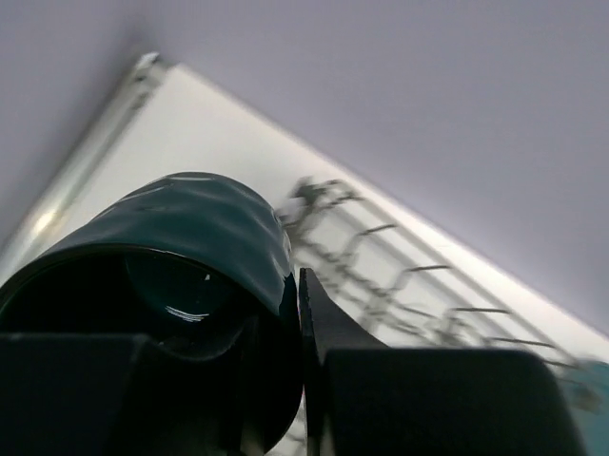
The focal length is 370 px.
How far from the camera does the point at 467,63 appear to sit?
0.937ft

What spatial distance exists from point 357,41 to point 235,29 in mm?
129

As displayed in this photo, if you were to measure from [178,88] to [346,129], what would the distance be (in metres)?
0.206

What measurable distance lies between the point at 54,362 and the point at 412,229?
1.707 feet

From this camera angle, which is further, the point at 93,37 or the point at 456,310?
the point at 456,310

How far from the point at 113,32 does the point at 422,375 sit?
44.0cm

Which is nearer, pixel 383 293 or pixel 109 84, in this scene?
pixel 109 84

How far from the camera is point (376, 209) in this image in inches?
19.98

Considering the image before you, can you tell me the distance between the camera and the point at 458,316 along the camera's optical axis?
526mm

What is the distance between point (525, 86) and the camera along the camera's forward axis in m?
0.283

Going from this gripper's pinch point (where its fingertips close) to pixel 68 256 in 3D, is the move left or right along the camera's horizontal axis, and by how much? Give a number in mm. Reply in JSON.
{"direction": "left", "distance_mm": 53}

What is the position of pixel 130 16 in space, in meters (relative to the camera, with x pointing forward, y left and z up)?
(0.382, 0.178, 0.222)

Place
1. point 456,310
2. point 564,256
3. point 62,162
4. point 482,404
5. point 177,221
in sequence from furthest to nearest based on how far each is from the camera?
point 456,310 > point 564,256 > point 62,162 > point 177,221 > point 482,404

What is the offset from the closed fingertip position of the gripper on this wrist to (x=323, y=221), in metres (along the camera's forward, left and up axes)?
(0.328, -0.031, 0.029)

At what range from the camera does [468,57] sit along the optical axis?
0.922ft

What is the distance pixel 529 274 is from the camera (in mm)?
551

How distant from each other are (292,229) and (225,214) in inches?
13.23

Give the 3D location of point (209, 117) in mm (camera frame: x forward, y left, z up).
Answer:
(448, 113, 137)

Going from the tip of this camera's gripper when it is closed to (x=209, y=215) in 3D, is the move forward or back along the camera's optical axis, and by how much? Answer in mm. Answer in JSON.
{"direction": "back", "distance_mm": 31}

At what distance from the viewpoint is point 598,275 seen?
1.558 ft

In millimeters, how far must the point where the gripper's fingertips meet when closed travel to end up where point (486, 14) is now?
229

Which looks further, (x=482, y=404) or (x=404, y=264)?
(x=404, y=264)

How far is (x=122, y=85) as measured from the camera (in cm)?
43.4

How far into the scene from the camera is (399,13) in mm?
274

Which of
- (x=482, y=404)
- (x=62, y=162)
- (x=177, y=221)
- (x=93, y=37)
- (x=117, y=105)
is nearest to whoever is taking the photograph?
(x=482, y=404)

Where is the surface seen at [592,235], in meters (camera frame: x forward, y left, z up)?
(0.408, -0.320, -0.005)

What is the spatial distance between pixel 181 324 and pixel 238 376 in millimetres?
116
